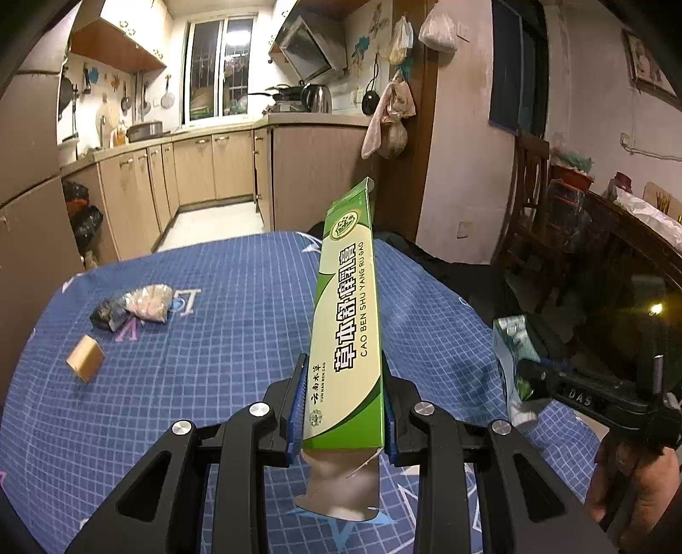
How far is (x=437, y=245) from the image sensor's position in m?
1.180

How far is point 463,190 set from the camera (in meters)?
1.050

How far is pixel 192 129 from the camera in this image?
76.99 inches

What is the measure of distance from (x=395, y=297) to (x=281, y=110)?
4.739ft

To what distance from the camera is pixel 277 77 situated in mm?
2065

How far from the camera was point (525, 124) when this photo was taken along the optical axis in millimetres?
1118

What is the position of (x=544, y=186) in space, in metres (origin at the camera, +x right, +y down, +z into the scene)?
(1.264, -0.637, 1.158)

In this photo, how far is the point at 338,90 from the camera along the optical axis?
1.424 m

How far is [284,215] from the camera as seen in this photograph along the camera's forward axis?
3.737 ft

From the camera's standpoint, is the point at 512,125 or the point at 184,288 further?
the point at 512,125

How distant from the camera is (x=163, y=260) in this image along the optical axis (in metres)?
0.406

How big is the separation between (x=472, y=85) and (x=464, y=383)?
1.163 m

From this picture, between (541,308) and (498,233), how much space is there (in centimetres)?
50.4

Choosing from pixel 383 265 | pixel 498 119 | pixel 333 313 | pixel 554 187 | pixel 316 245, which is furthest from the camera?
pixel 554 187

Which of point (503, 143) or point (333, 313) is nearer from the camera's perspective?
point (333, 313)

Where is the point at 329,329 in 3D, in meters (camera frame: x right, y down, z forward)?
(-0.005, 0.017, 0.110)

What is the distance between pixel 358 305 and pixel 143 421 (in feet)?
0.766
